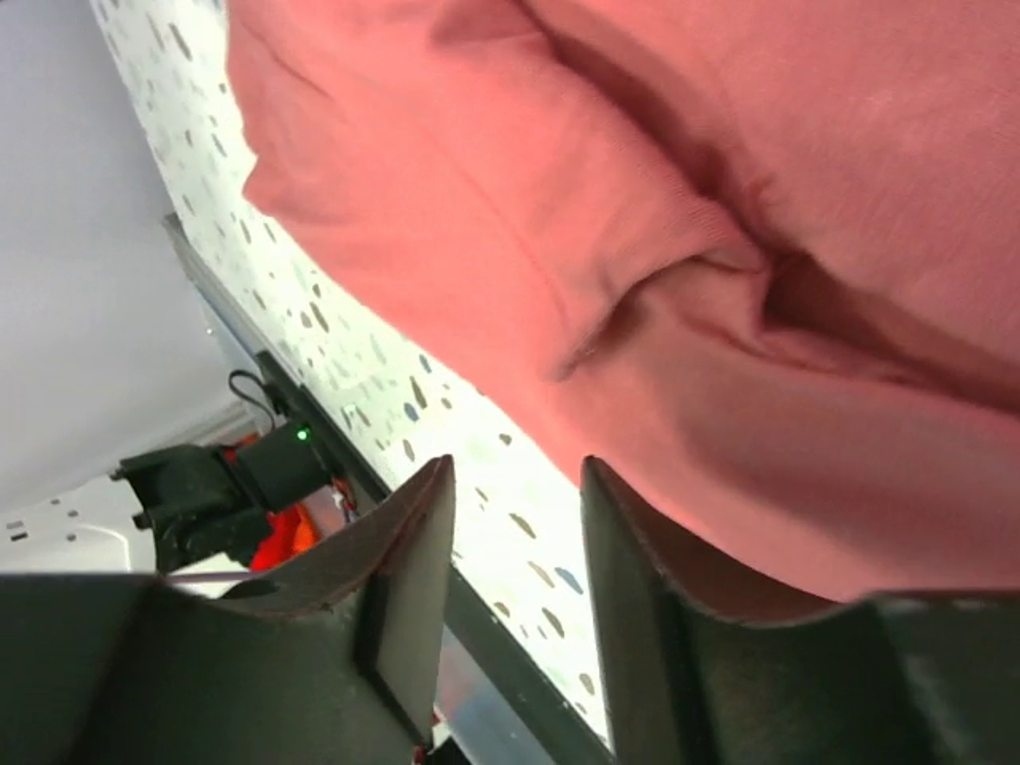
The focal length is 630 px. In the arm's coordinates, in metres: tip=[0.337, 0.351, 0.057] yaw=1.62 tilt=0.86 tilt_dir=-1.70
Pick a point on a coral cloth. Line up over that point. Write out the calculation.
Coral cloth: at (710, 235)
Spot straight below the gripper: (613, 403)
Offset right in the image ~ 0.025 m
Offset up in the image ~ 0.064 m
Image right, in the arm's axes = (cos(yaw), sin(yaw)) = (cos(1.62), sin(1.62)) = (-0.049, 0.999)
Image up, in the arm's axes = (-sin(yaw), cos(yaw)) = (-0.999, -0.049)
Move = offset right * image right + offset up * image up = 0.025 * (-0.049, 0.999) + 0.064 * (-0.999, -0.049) = (-0.065, 0.022) m
Goal = tip + move = (0.337, 0.351) + (-0.065, 0.022) = (0.272, 0.373) m
Distance to move = sqrt((-0.065)**2 + 0.022**2) = 0.069 m
Already lined up (within 0.02 m)? 0.069 >= 0.02, so no
